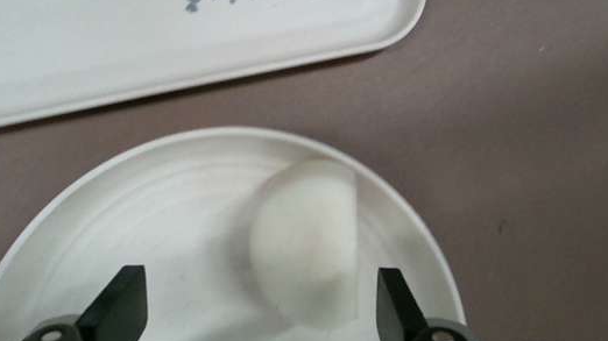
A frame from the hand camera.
Does the bun near column 309, row 241 stretch wider than 0.021 m? (yes/no) Yes.
How far is the plate near column 147, row 229 from where the picture was taken in m? Its depth is about 0.193 m.
From the camera, how far is the bun near column 309, row 241 in m? Roughly 0.178 m from the viewpoint.
